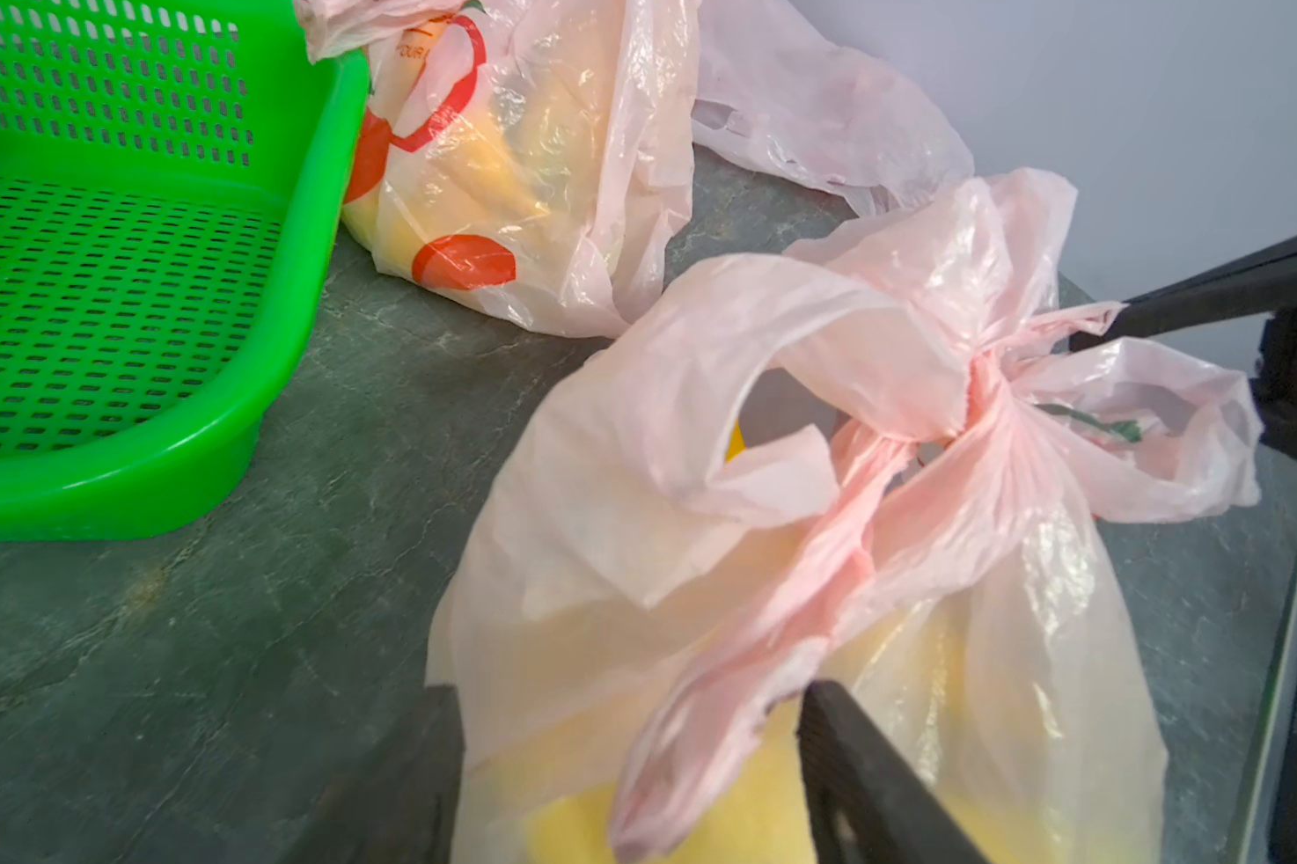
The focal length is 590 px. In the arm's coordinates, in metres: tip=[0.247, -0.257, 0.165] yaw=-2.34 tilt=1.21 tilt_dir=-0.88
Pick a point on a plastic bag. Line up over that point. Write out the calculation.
Plastic bag: at (931, 582)
Spot straight below the gripper: (503, 838)
Gap right in the picture ≈ 0.063 m
Gap up in the picture ≈ 0.025 m
Picture right, in the arm's axes = (cos(yaw), sin(yaw)) = (cos(-2.34), sin(-2.34)) = (-0.696, -0.718)
Picture up, in the arm's axes = (-sin(yaw), cos(yaw)) = (0.718, -0.696)
Move = gap right · picture right + gap up · picture up = 0.063 · (-0.696, -0.718) + 0.025 · (0.718, -0.696) = (-0.026, -0.063) m
Target = tip + move = (0.247, -0.257) + (-0.026, -0.063) = (0.221, -0.320) m
Distance to move = √((-0.026)² + (-0.063)²) = 0.068 m
Lined up already (within 0.02 m)? 0.068 ≥ 0.02, so no
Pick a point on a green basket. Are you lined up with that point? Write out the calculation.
Green basket: at (33, 370)
Spot straight below the gripper: (503, 838)
Gap right in the picture ≈ -0.216 m
Gap up in the picture ≈ 0.144 m
Picture right, in the arm's axes = (cos(yaw), sin(yaw)) = (cos(-2.34), sin(-2.34)) = (-0.696, -0.718)
Picture up, in the arm's axes = (-sin(yaw), cos(yaw)) = (0.718, -0.696)
Move = gap right · picture right + gap up · picture up = -0.216 · (-0.696, -0.718) + 0.144 · (0.718, -0.696) = (0.254, 0.055) m
Target = tip + move = (0.247, -0.257) + (0.254, 0.055) = (0.501, -0.202) m
Distance to move = √(0.254² + 0.055²) = 0.260 m
Lined up (within 0.02 m)? 0.260 ≥ 0.02, so no
